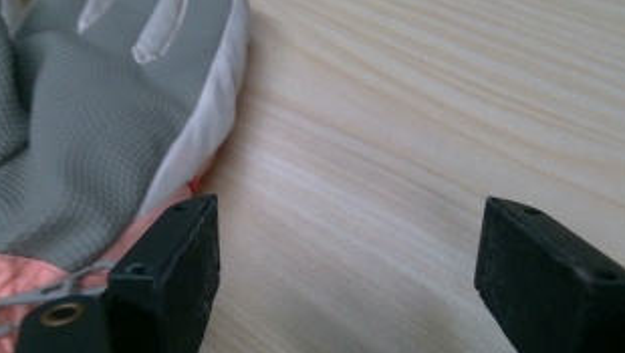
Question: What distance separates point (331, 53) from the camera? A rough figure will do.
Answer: That's 173 millimetres.

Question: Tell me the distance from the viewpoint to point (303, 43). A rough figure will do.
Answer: The camera is 177 millimetres from point (303, 43).

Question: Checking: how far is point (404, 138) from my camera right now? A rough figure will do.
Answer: The depth is 153 millimetres.

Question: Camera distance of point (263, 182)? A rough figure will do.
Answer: Somewhere near 147 millimetres.

